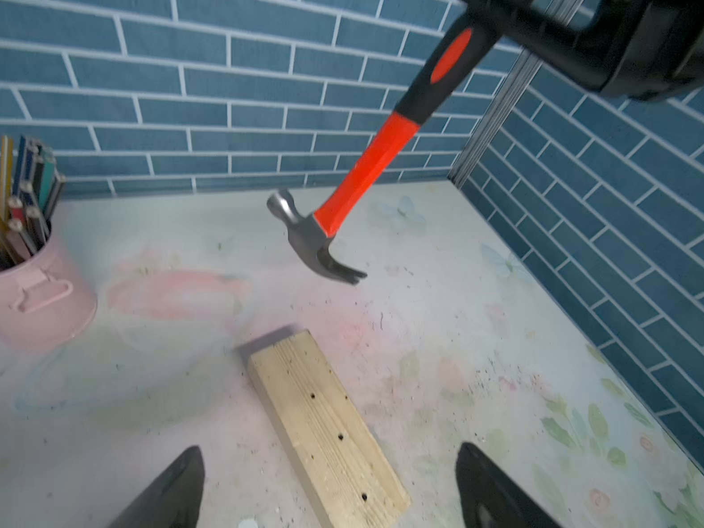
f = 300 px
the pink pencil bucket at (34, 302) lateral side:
left
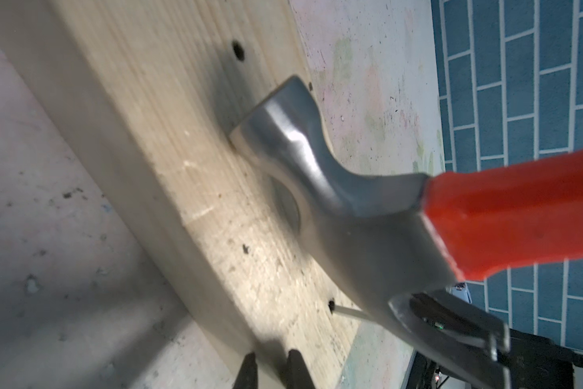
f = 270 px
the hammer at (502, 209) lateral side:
right
